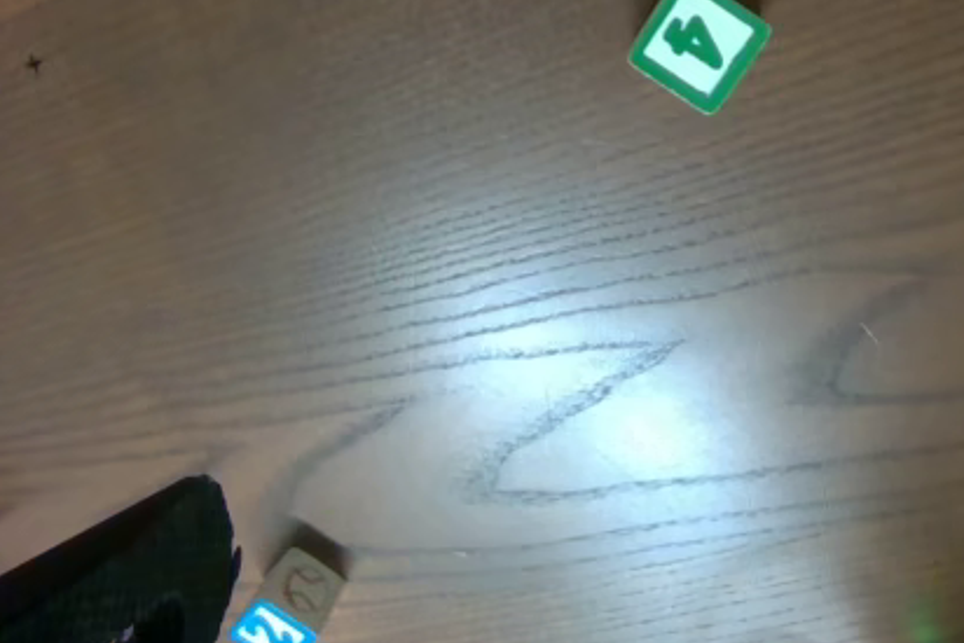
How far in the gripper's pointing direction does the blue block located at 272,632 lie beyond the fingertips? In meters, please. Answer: 0.145 m
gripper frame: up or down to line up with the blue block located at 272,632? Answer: down
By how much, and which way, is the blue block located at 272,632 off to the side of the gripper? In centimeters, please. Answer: left: 13.2 cm
